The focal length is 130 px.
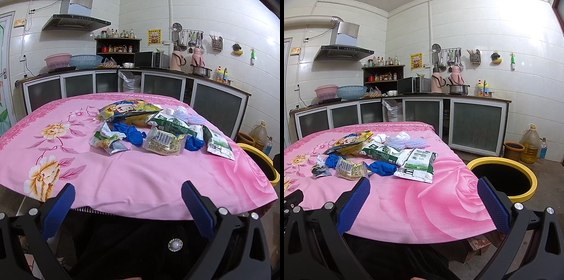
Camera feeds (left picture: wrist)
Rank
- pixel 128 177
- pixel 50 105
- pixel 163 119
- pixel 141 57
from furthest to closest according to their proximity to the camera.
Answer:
1. pixel 141 57
2. pixel 50 105
3. pixel 163 119
4. pixel 128 177

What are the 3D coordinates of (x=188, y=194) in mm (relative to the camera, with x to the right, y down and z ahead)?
(40, 43, 96)

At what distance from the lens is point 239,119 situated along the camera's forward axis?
43.08 inches

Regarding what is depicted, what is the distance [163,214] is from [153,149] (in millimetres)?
126

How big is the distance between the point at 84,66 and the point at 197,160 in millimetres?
1779

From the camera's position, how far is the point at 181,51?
162.9cm

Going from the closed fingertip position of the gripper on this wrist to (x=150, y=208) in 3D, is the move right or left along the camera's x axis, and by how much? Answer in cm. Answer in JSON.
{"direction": "right", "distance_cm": 2.8}

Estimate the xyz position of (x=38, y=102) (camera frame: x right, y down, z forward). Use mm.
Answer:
(-1073, -421, 1073)

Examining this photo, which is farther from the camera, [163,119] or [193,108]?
[193,108]

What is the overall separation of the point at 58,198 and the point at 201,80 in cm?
151.5

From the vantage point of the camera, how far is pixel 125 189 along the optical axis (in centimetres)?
18.3

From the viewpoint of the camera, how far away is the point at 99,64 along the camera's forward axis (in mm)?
1674

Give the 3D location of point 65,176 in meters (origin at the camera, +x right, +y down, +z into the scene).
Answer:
(-0.120, 0.059, 0.186)

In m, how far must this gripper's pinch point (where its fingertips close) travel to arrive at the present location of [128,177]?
0.074

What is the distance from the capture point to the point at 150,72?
1.557 m

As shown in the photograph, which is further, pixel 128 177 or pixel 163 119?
pixel 163 119

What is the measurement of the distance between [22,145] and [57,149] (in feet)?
0.375

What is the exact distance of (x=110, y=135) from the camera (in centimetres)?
25.8

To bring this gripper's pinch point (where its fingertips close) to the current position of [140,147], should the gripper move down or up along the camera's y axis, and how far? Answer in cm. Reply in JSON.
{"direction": "up", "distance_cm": 2.6}

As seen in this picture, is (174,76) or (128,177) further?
(174,76)

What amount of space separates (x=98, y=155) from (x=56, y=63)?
5.202 feet

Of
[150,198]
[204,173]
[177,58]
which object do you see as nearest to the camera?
[150,198]

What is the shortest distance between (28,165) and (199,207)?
28.5 cm

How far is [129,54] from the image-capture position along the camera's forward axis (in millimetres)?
2051

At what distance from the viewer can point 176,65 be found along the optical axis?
161.6cm

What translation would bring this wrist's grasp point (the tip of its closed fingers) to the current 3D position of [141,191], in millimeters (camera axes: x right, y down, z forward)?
(16, 34, 55)

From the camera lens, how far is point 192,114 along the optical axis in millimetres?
579
